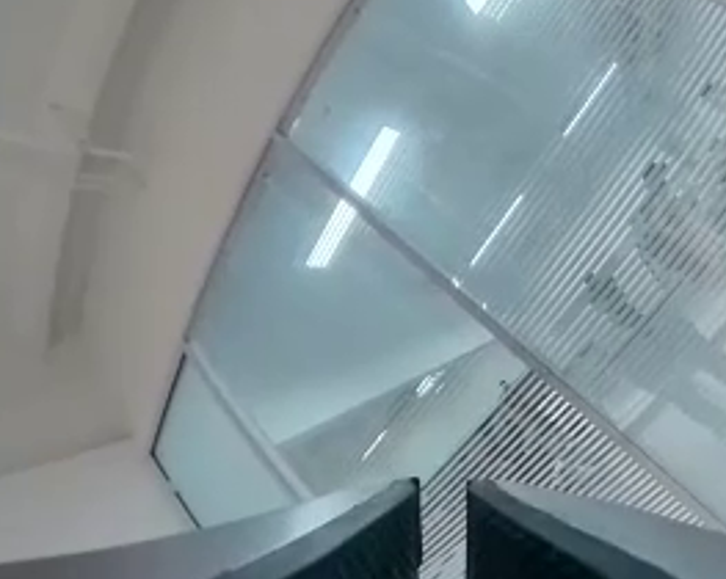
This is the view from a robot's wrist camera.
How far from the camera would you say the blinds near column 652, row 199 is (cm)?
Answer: 71 cm
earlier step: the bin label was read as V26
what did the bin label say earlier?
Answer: the bin label said V26.
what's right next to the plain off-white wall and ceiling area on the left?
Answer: a big framed glass partition is right next to it.
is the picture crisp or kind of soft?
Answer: it's kind of soft and blurry, without much fine detail.
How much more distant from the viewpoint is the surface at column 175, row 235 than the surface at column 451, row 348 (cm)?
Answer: 65 cm
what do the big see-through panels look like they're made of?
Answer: they look like they're made of glass.
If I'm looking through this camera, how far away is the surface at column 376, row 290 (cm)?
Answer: 111 cm
